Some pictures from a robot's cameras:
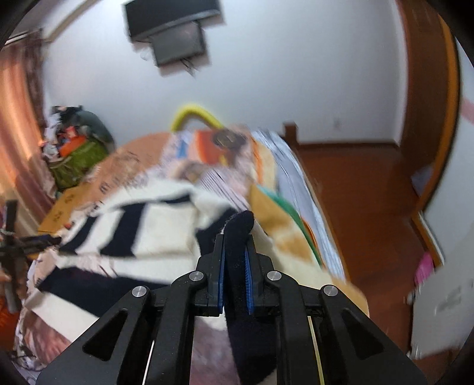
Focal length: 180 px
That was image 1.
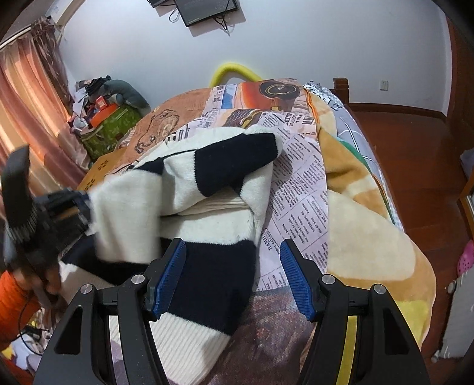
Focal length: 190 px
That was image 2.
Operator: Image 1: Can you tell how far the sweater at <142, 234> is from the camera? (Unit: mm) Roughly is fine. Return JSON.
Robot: {"value_mm": 305}
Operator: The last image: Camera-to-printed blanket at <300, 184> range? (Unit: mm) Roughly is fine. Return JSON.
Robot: {"value_mm": 219}
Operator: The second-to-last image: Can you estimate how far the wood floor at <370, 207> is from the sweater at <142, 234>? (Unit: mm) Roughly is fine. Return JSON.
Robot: {"value_mm": 1281}
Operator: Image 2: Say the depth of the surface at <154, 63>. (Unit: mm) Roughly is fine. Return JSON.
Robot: {"value_mm": 1197}
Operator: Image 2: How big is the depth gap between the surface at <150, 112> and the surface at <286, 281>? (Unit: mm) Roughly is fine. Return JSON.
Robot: {"value_mm": 573}
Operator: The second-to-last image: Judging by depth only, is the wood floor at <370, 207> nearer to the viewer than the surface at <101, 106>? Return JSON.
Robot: {"value": true}
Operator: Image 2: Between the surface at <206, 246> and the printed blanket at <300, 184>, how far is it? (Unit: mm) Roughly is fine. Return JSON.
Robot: {"value_mm": 137}
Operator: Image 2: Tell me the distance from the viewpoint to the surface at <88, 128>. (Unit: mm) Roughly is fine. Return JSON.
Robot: {"value_mm": 1236}
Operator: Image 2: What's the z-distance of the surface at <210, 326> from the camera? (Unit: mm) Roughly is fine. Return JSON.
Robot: {"value_mm": 139}
